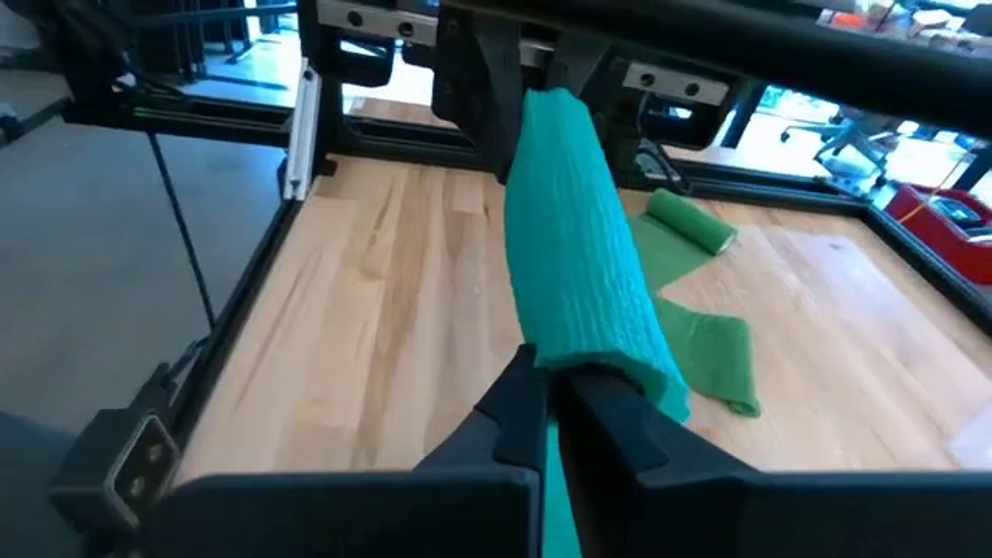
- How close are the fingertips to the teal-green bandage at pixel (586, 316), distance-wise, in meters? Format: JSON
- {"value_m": 0.019}
